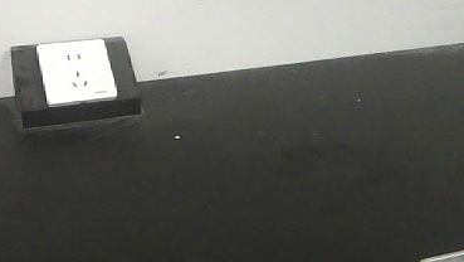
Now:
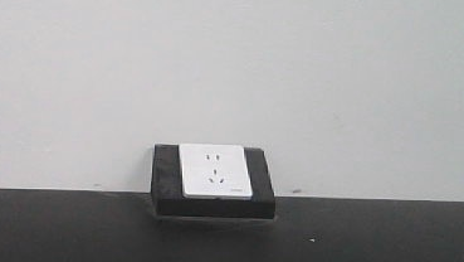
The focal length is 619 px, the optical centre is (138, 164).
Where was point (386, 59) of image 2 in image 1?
out of view
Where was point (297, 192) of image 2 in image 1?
[161, 74]
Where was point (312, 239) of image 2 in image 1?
[177, 136]
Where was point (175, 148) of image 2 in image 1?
[33, 50]
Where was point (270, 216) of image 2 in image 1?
[137, 111]
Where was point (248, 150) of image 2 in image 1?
[108, 42]
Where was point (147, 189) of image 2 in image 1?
[10, 93]
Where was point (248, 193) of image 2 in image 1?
[113, 93]
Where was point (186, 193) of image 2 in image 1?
[50, 102]
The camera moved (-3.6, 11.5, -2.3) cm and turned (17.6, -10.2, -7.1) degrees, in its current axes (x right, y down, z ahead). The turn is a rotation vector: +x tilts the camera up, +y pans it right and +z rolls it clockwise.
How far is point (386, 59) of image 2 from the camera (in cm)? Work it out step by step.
Same point in image 1: out of view, so can't triangulate
Estimated depth: about 81.6 cm
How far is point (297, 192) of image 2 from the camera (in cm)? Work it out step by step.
Same point in image 1: (161, 74)
Lens distortion: small
Without the rotation = (161, 74) rotated by (-17.6, 10.2, 7.1) degrees = (273, 277)
Shift in y = 277 - 192 = 85 px
Pixels from centre = 277 - 164 = 113 px
Depth = (focal length * move down - pixels from centre * move ahead) / shift = (619 * 11.5 - 113 * (-2.3)) / 85 = (7118.5 - (-259.9)) / 85 = 7378.4 / 85 = 86.8 cm
